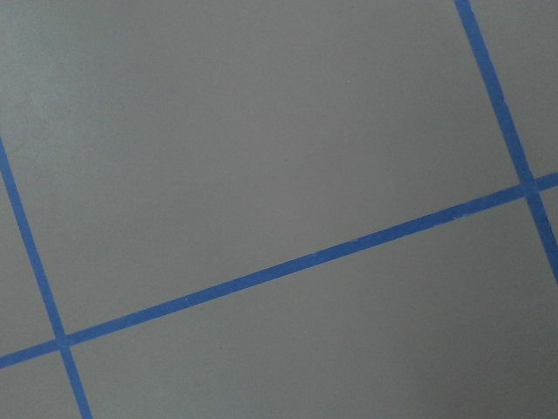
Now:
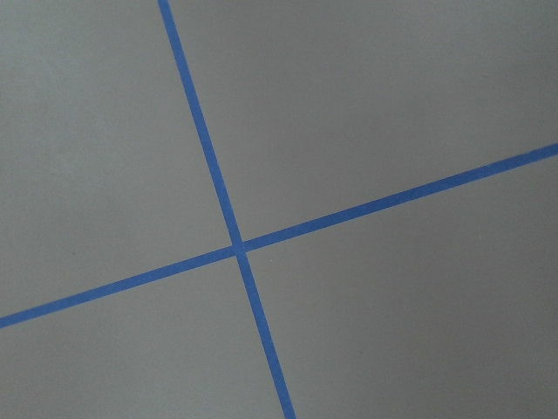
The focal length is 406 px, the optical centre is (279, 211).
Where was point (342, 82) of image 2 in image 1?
[160, 163]
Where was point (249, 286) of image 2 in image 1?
[75, 382]
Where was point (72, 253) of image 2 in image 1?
out of view
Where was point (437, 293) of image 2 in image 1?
[263, 391]
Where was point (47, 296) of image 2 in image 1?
out of view
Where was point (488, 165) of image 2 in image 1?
[314, 253]
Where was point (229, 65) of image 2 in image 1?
[44, 144]
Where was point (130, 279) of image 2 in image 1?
out of view
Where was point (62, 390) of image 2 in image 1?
out of view
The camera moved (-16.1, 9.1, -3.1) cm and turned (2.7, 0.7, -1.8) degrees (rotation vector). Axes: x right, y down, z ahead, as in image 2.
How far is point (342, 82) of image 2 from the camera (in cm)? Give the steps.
In image 1: (160, 163)
Lens distortion: small
With the camera's turn undone = (160, 163) rotated by (-2.7, -0.7, 1.8) degrees = (156, 178)
Disparity in x = 156 - 342 = -186 px
Pixels from centre = 156 - 279 = -123 px
Depth = (focal length * move right - pixels from centre * move ahead) / disparity = (406 * (-16.1) - (-123) * (-3.1)) / (-186) = (-6536.6 - 381.3) / (-186) = -6917.9 / (-186) = 37.2 cm
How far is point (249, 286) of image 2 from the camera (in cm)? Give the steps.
In image 1: (75, 382)
Lens distortion: small
With the camera's turn undone = (75, 382) rotated by (-2.7, -0.7, 1.8) degrees = (59, 399)
Disparity in x = 59 - 249 = -190 px
Pixels from centre = 59 - 279 = -220 px
Depth = (focal length * move right - pixels from centre * move ahead) / disparity = (406 * (-16.1) - (-220) * (-3.1)) / (-190) = (-6536.6 - 682) / (-190) = -7218.6 / (-190) = 38.0 cm
